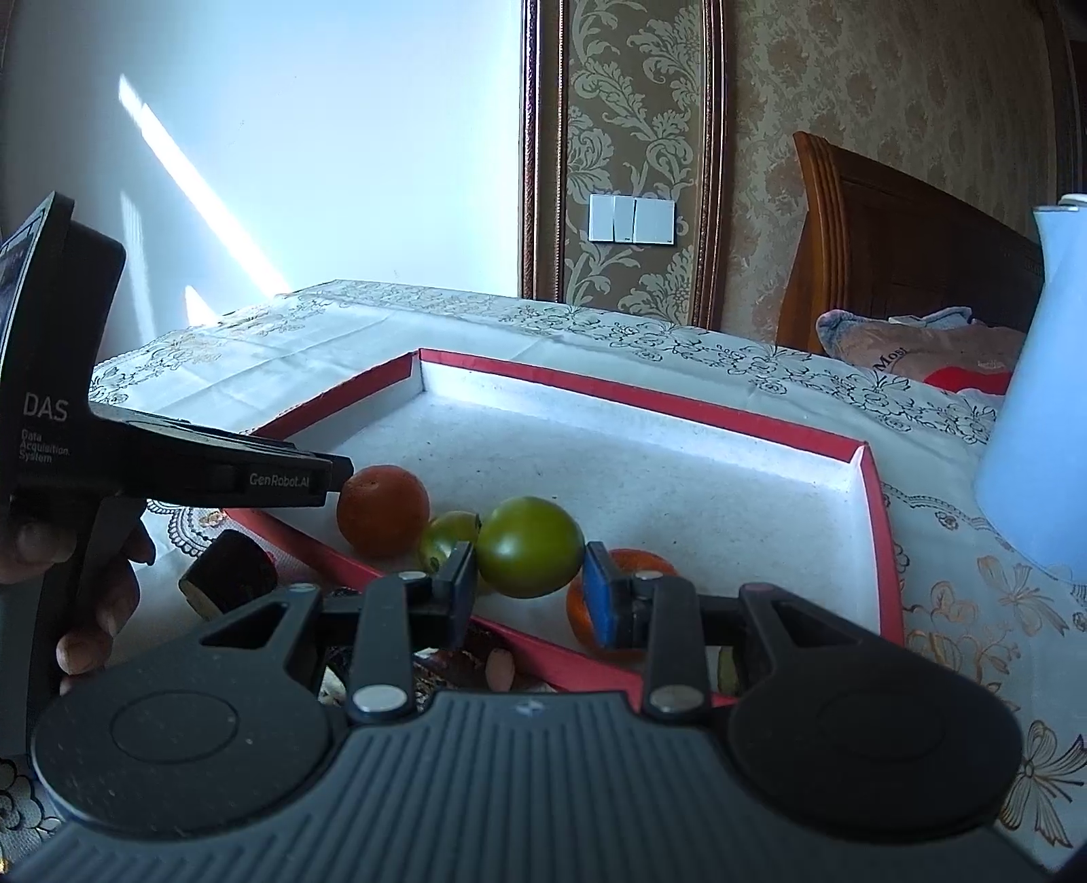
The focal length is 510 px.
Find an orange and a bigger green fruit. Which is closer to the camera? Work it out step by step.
Orange: at (382, 510), depth ~ 21.2 cm
Bigger green fruit: at (530, 547), depth ~ 13.5 cm
Depths: 13.5 < 21.2
Answer: bigger green fruit
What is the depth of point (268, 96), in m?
0.711
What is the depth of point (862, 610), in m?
0.179
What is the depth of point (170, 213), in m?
0.759
